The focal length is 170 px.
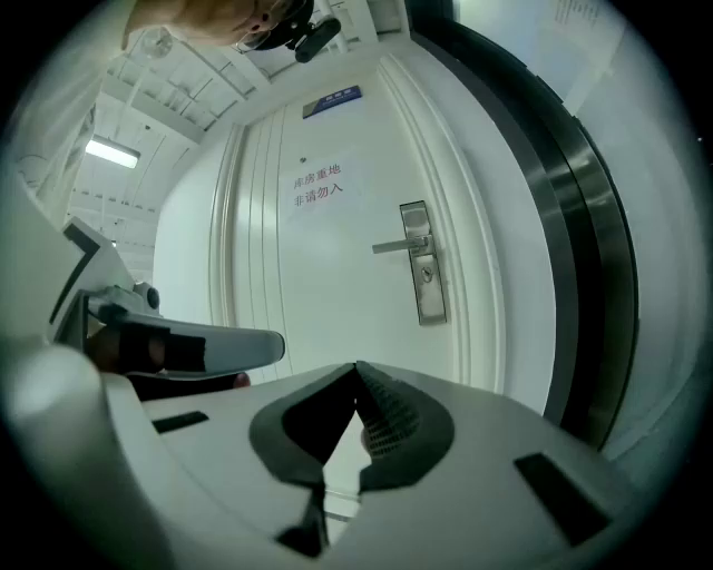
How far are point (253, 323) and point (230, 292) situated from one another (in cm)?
19.1

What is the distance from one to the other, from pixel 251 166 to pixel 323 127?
42.6cm

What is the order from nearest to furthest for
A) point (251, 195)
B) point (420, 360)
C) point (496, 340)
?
point (496, 340)
point (420, 360)
point (251, 195)

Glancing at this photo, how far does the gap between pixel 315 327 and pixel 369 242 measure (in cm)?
30.9

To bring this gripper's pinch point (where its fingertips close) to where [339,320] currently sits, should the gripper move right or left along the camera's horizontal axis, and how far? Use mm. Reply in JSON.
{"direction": "left", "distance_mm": 45}

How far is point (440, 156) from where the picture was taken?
1.227 ft

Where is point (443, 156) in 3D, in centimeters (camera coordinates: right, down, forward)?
(24.0, -35.0, 36.9)

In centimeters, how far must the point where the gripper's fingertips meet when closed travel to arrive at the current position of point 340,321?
38.7

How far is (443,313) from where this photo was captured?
395 mm

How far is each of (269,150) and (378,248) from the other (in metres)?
0.789

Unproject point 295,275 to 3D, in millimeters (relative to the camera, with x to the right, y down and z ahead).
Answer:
(-205, -25, 543)

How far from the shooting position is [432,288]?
40.6 cm

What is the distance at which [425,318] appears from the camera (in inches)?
16.15

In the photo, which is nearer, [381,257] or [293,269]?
[381,257]

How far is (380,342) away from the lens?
0.447 m

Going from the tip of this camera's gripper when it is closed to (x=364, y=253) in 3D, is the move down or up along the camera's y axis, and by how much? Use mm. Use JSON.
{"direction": "up", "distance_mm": 138}

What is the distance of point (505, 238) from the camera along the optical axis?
1.076ft

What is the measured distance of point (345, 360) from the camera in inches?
18.68

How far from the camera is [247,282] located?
2.028 ft

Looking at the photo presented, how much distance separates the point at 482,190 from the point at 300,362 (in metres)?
0.748

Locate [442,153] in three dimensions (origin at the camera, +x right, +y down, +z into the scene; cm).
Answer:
(23.9, -36.2, 37.0)

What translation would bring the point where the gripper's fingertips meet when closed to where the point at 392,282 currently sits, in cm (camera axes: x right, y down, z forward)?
(10.3, -5.5, 34.0)

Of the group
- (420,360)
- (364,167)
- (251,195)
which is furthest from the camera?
(251,195)

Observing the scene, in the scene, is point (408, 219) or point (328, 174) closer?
point (408, 219)

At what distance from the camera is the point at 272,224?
0.592m

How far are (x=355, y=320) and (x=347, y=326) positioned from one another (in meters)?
0.035

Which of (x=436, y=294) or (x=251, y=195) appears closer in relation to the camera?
(x=436, y=294)
